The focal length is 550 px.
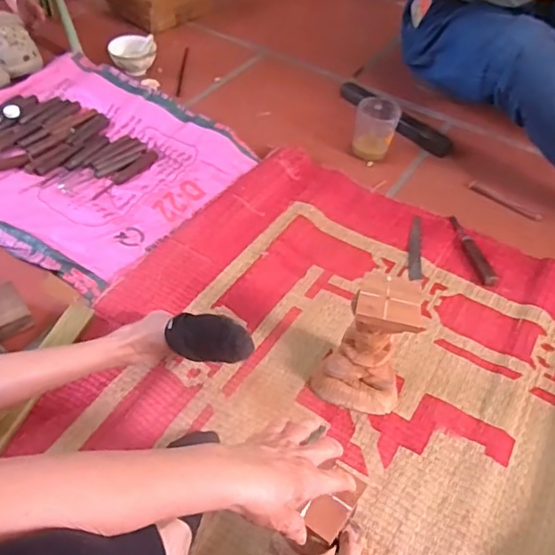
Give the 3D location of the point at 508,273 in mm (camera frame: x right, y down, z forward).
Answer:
(395, -5, 954)

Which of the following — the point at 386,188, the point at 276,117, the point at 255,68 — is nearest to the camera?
the point at 386,188

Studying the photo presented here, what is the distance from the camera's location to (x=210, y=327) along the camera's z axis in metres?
0.66

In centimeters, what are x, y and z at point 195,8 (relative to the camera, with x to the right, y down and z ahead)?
(-21.4, -69.1, 146.5)

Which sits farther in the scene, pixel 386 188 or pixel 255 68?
pixel 255 68

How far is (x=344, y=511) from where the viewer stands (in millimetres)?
507

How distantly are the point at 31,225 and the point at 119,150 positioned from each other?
25.3 centimetres

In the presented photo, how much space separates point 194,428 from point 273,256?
33.5 centimetres

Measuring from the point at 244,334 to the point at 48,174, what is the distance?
24.35 inches

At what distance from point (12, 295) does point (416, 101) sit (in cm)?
100.1

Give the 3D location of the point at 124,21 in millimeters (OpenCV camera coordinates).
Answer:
(-409, -677, 1501)

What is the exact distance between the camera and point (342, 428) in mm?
748

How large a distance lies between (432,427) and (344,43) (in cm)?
137.5

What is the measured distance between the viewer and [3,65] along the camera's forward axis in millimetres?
1226

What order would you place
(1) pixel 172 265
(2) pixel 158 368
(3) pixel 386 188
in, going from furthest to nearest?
(3) pixel 386 188, (1) pixel 172 265, (2) pixel 158 368

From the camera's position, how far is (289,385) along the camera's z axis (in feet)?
2.55

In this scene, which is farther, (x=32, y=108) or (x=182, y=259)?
(x=32, y=108)

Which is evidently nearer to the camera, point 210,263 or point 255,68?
point 210,263

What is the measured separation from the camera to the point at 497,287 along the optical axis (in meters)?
0.94

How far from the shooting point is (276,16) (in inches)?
68.99

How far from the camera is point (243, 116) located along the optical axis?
1.23m

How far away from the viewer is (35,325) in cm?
80.6

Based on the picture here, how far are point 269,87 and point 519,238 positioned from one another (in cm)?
67.2
